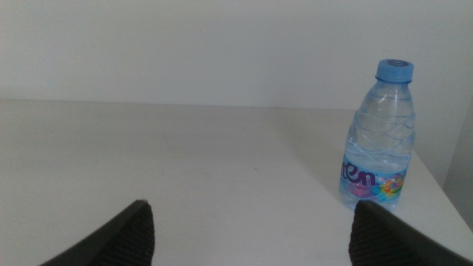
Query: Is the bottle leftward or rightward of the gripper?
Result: right
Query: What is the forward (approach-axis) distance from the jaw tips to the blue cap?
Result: 0.204 m
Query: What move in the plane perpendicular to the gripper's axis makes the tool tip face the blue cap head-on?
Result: 0.136 m to the right and 0.018 m up
